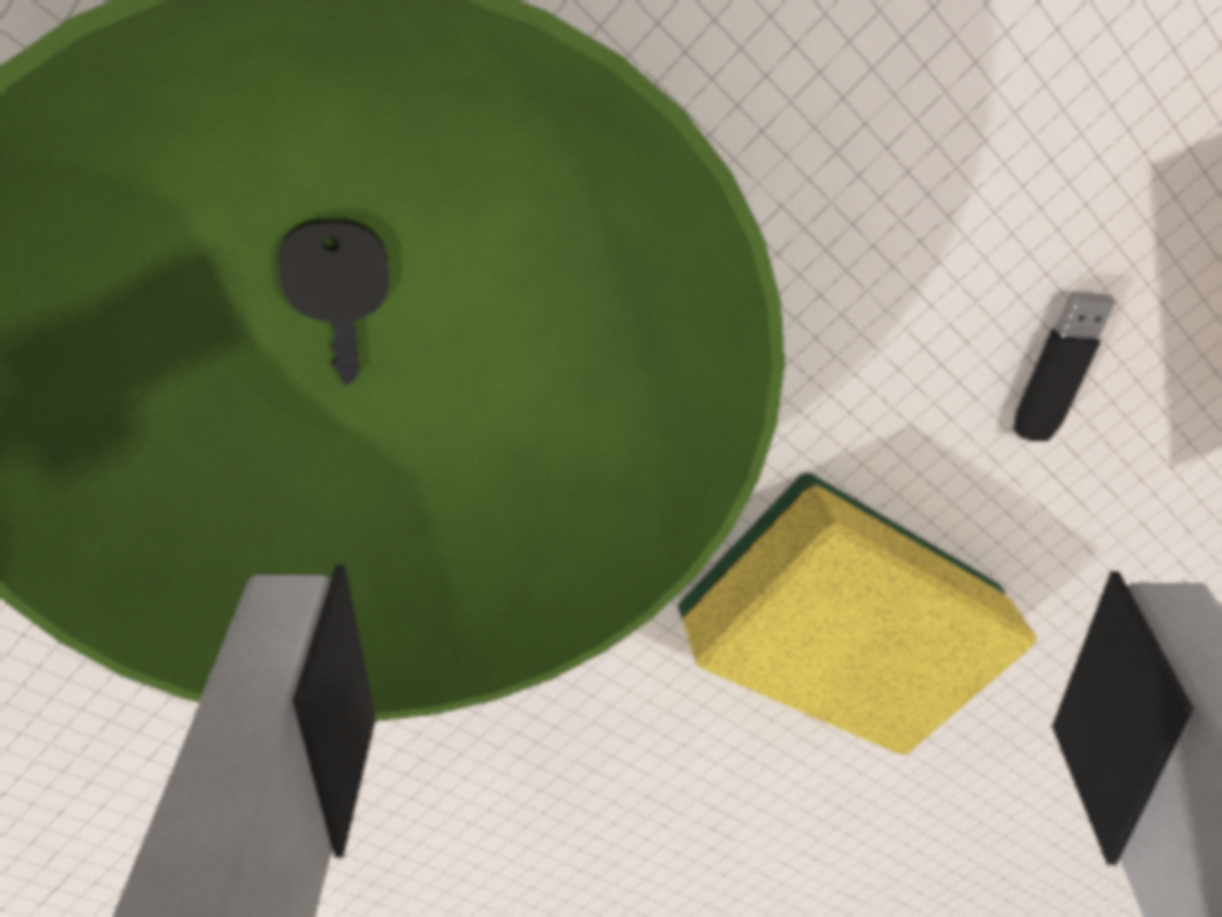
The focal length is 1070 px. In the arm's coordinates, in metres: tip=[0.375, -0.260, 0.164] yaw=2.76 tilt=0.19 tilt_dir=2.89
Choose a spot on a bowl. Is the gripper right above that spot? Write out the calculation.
Bowl: at (488, 359)
Going straight down, the gripper lands at: (534, 135)
Gap right in the image ≈ -0.013 m
Gap up in the image ≈ -0.061 m
Image right, in the arm's axes = (cos(yaw), sin(yaw)) = (cos(2.76), sin(2.76)) = (-0.928, 0.372)
Image up, in the arm's axes = (-sin(yaw), cos(yaw)) = (-0.372, -0.928)
Move = gap right * image right + gap up * image up = -0.013 * (-0.928, 0.372) + (-0.061) * (-0.372, -0.928) = (0.035, 0.052) m
Target = tip + move = (0.375, -0.260) + (0.035, 0.052) = (0.410, -0.208) m
Distance to move = sqrt(0.035^2 + 0.052^2) = 0.063 m
Lined up (within 0.02 m)? 0.063 >= 0.02, so no
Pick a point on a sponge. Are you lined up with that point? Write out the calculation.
Sponge: at (853, 619)
Going straight down, the gripper lands at: (534, 135)
Gap right in the image ≈ 0.089 m
Gap up in the image ≈ -0.147 m
Image right, in the arm's axes = (cos(yaw), sin(yaw)) = (cos(2.76), sin(2.76)) = (-0.928, 0.372)
Image up, in the arm's axes = (-sin(yaw), cos(yaw)) = (-0.372, -0.928)
Move = gap right * image right + gap up * image up = 0.089 * (-0.928, 0.372) + (-0.147) * (-0.372, -0.928) = (-0.028, 0.170) m
Target = tip + move = (0.375, -0.260) + (-0.028, 0.170) = (0.347, -0.090) m
Distance to move = sqrt((-0.028)^2 + 0.170^2) = 0.172 m
Lined up (within 0.02 m)? 0.172 >= 0.02, so no
